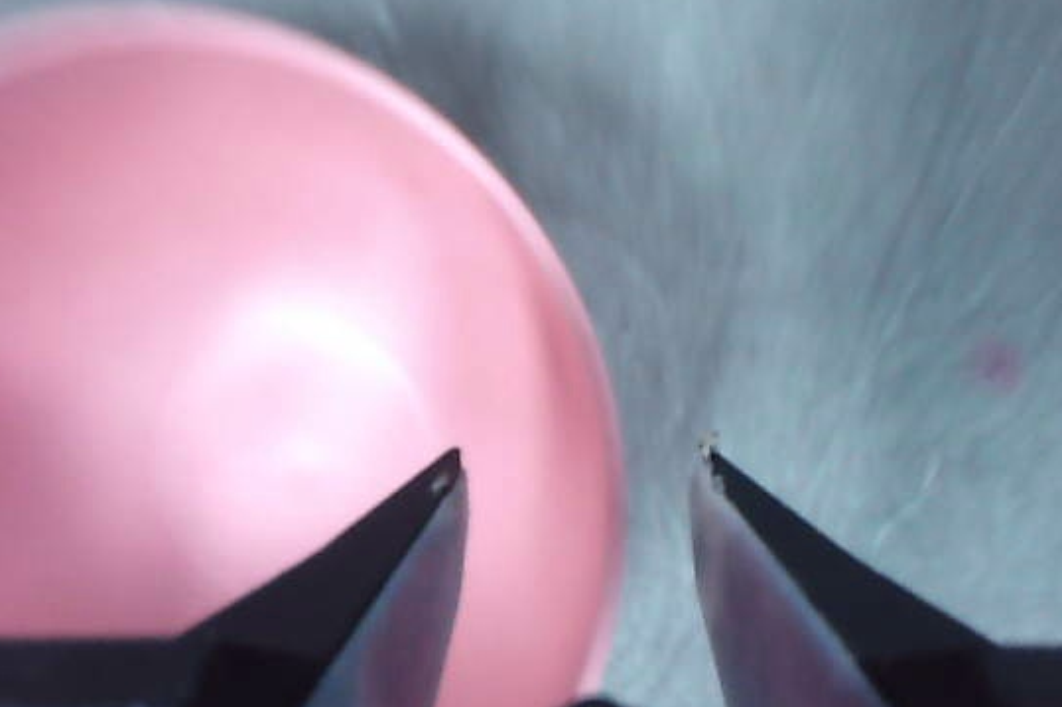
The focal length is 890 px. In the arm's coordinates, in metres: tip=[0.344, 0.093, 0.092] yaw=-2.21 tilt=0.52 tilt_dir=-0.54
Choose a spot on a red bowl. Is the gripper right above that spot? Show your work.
Red bowl: at (239, 284)
Spot straight below the gripper: (595, 497)
Gap right in the image ≈ -0.081 m
Gap up in the image ≈ 0.043 m
Image right, in the arm's axes = (cos(yaw), sin(yaw)) = (cos(-2.21), sin(-2.21)) = (-0.597, -0.803)
Image up, in the arm's axes = (-sin(yaw), cos(yaw)) = (0.803, -0.597)
Move = gap right · image right + gap up · image up = -0.081 · (-0.597, -0.803) + 0.043 · (0.803, -0.597) = (0.083, 0.039) m
Goal = tip + move = (0.344, 0.093) + (0.083, 0.039) = (0.427, 0.132) m
Length of the move = √(0.083² + 0.039²) = 0.092 m
Lined up (within 0.02 m)? 0.092 ≥ 0.02, so no
